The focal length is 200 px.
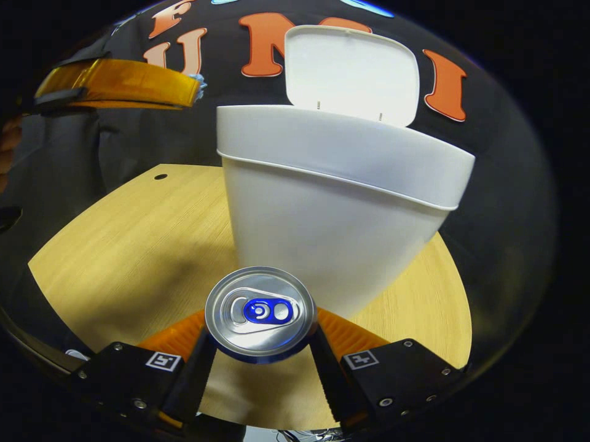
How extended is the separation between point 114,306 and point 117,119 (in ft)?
3.121

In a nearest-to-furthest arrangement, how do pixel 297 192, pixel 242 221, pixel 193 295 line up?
pixel 297 192
pixel 242 221
pixel 193 295

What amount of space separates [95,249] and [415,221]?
57.8 centimetres

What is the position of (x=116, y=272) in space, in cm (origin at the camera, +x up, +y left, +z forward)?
(-10.6, 33.6, 26.2)

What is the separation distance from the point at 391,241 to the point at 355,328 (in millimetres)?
91

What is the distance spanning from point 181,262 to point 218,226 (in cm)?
12.9

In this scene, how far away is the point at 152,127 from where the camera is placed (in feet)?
2.064

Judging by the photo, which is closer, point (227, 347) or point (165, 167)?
point (227, 347)

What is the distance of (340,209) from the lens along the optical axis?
0.526 feet

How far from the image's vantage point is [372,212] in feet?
0.501

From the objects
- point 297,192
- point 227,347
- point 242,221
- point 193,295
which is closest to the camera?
point 227,347

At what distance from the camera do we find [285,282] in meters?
0.120

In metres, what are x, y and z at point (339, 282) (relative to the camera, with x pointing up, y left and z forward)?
(-0.073, -0.051, 0.207)

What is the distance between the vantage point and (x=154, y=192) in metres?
0.532

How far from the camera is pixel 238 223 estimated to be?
0.689 ft

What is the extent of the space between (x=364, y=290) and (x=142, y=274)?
0.360m

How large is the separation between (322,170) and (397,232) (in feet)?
0.276

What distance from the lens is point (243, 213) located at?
0.197 meters

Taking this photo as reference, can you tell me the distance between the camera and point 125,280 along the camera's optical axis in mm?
254

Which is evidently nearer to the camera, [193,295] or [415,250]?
[415,250]

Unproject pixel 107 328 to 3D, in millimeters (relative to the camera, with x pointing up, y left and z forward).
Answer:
(-187, 284, 165)

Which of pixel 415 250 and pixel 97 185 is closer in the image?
pixel 415 250

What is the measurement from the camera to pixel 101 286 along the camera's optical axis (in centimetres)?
22.4
